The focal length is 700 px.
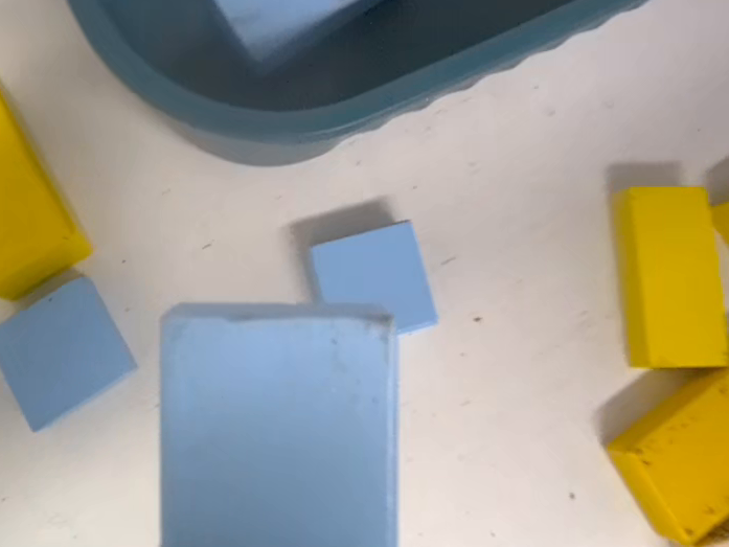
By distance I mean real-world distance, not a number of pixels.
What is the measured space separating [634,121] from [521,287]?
0.213 ft

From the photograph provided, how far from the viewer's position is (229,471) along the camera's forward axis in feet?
0.270

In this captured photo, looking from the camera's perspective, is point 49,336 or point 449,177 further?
point 449,177

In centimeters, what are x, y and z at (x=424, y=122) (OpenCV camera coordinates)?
(1.7, -4.5, 22.3)

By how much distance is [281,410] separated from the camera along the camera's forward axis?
0.083m

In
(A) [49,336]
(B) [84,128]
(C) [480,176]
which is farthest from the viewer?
(C) [480,176]

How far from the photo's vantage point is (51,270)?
0.187 meters

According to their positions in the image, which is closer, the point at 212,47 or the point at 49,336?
the point at 49,336

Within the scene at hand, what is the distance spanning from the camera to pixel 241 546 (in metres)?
0.083

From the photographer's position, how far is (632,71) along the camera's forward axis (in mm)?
238

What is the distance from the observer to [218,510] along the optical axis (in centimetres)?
8.2

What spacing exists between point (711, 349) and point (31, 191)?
19.3 cm

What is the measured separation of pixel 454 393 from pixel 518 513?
0.036m

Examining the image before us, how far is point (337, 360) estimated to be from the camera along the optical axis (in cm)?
8.4

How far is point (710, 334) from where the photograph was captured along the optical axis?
0.714ft

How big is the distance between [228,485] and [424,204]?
5.81 inches

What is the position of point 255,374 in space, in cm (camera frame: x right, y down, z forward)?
(-1.3, 1.1, 8.2)

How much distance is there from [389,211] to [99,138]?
91mm

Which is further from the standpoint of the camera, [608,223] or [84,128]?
[608,223]

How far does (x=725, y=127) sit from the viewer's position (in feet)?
0.794

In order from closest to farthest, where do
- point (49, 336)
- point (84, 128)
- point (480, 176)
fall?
point (49, 336) → point (84, 128) → point (480, 176)

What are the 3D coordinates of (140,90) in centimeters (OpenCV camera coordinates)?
(-4.8, -3.7, 14.3)

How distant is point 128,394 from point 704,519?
0.162 m
